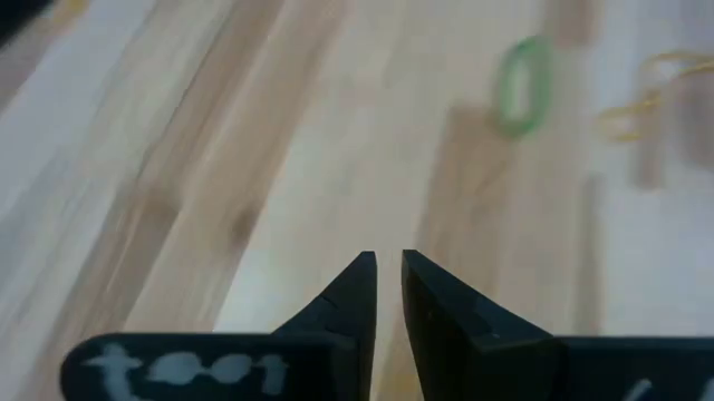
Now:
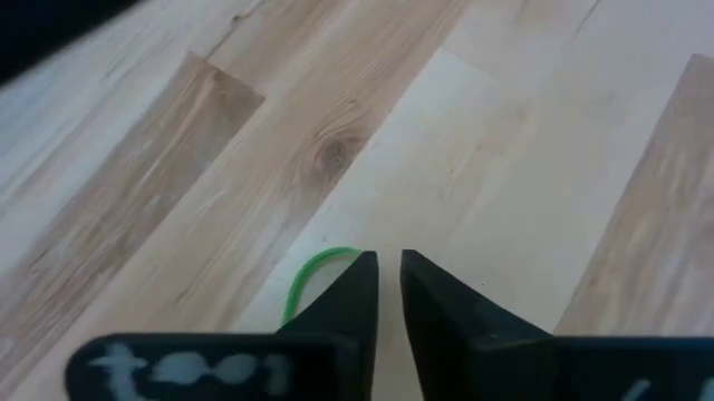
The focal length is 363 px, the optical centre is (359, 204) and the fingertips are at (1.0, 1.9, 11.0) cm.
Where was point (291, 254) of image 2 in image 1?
[229, 300]
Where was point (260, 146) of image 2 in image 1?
[190, 233]
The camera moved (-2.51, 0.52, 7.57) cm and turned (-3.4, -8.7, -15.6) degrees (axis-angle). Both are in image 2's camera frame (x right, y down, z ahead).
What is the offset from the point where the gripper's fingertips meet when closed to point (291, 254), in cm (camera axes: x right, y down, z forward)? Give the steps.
Match in image 1: (229, 300)
Lens distortion: small
Without the rotation = (229, 300) rotated by (3.4, 8.7, 15.6) degrees = (272, 245)
Disparity in x = 272 - 291 = -19 px
Pixels from centre = 272 - 359 = -87 px
Depth = (focal length * move right - pixels from centre * move ahead) / disparity = (363 * (-2.51) - (-87) * 7.57) / (-19) = (-911.13 - (-658.59)) / (-19) = -252.54 / (-19) = 13.3 cm
Right of the camera = (x - centre x) * depth / focal length = (291 - 359) * 13.3 / 363 = -2.5 cm
Down from the camera = (y - centre y) * depth / focal length = (254 - 204) * 13.3 / 363 = 1.8 cm
Offset = (right, down, depth) - fingertips = (-2.5, 1.8, 13.3) - (1.0, 1.9, 11.0) = (-3.5, -0.1, 2.3) cm
Would closing now pinch that exact spot? no
